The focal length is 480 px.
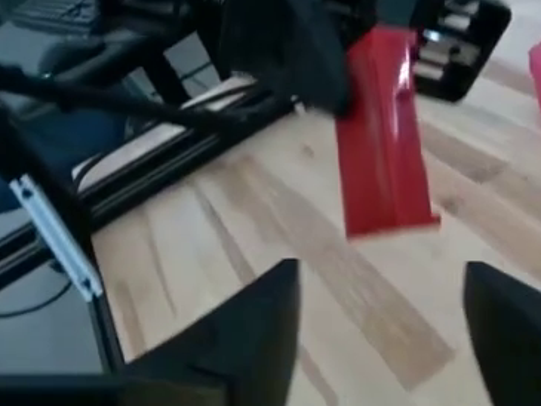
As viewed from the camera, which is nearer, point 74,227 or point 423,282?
point 423,282

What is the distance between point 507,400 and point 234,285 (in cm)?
40.8

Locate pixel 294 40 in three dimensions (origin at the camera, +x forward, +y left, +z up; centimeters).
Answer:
(17.4, -0.9, 5.9)

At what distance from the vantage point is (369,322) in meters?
0.390

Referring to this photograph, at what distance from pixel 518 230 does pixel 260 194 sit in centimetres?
28.4

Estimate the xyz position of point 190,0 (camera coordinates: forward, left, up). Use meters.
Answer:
(0.221, 0.035, 0.091)

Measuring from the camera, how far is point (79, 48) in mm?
900

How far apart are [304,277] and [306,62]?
307 mm

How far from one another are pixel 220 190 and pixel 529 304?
0.533 m

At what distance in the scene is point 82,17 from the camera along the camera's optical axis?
1.034 meters

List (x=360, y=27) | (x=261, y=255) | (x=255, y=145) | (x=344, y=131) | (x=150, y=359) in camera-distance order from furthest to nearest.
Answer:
(x=255, y=145), (x=261, y=255), (x=360, y=27), (x=344, y=131), (x=150, y=359)

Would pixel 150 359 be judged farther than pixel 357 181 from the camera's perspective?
No

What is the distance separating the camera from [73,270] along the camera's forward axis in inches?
21.69

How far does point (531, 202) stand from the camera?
0.405m

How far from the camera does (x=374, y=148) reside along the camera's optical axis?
0.144 metres

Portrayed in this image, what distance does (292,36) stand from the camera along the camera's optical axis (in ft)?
0.575

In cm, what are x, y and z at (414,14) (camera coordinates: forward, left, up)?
(19.8, -6.2, 8.1)

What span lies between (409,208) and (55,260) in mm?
573

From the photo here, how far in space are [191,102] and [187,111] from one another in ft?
0.564

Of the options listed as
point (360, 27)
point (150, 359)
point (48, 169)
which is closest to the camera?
point (150, 359)

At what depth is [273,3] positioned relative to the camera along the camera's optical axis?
0.194 metres

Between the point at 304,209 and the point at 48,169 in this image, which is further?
the point at 48,169

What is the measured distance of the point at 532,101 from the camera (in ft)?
1.613
